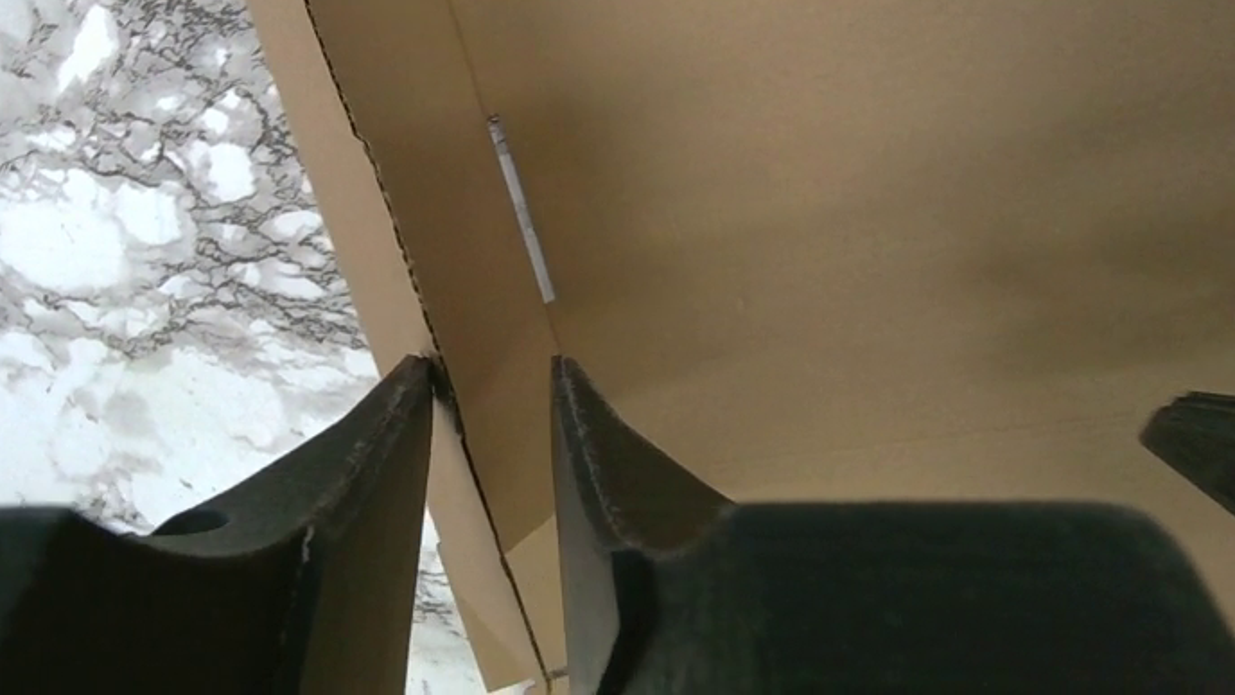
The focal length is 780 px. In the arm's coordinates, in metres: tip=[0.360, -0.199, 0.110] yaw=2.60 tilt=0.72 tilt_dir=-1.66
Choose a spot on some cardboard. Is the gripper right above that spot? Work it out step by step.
Cardboard: at (871, 67)
Going straight down, the gripper lands at: (609, 269)
Error right in the image ≈ 0.067 m
Error up in the image ≈ 0.058 m
Image right, in the arm's axes = (cos(yaw), sin(yaw)) = (cos(2.60), sin(2.60)) = (-0.857, 0.516)
Image up, in the arm's axes = (-sin(yaw), cos(yaw)) = (-0.516, -0.857)
Move = error right × image right + error up × image up = 0.067 × (-0.857, 0.516) + 0.058 × (-0.516, -0.857) = (-0.087, -0.015) m
New position = tip + move = (0.360, -0.199) + (-0.087, -0.015) = (0.273, -0.214) m
Distance to move = √((-0.087)² + (-0.015)²) = 0.088 m
Lined up (within 0.02 m)? 0.088 ≥ 0.02, so no
